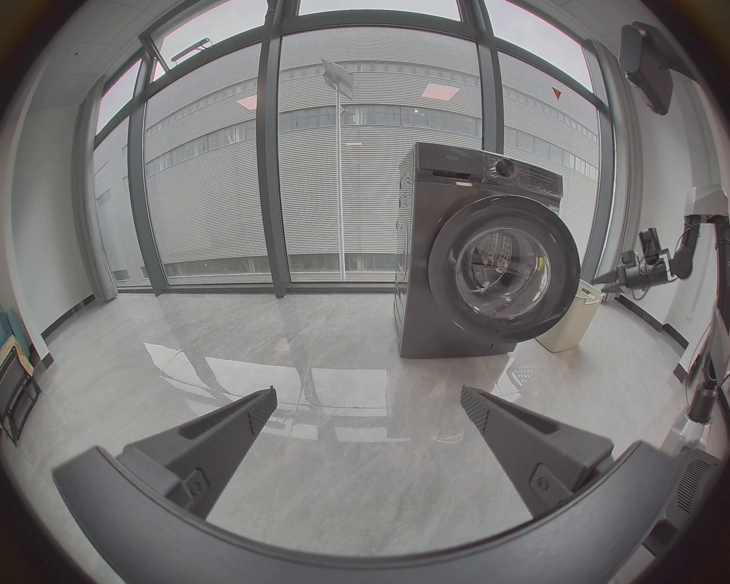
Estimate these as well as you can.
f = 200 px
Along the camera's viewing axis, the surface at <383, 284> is 1.483 m out.
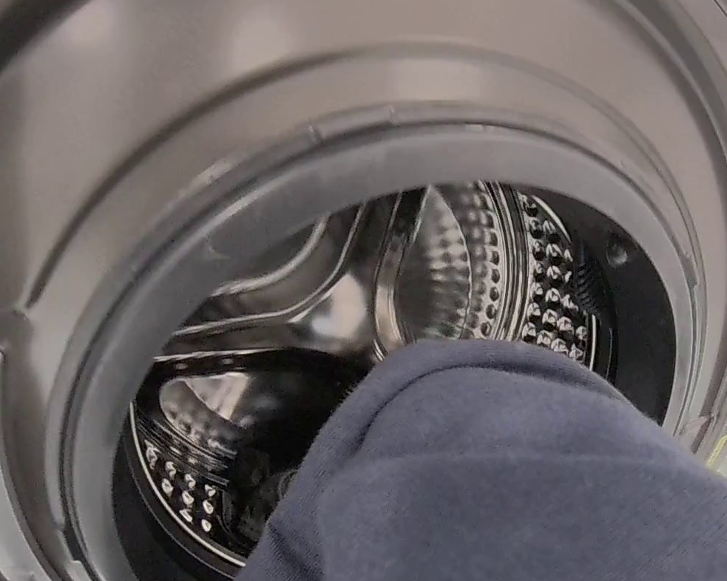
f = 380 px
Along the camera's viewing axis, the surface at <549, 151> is 0.112 m out.
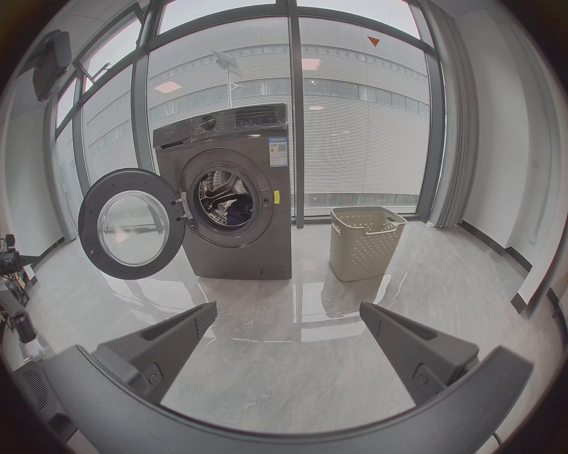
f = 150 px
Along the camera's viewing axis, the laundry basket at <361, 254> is 0.712 m out.
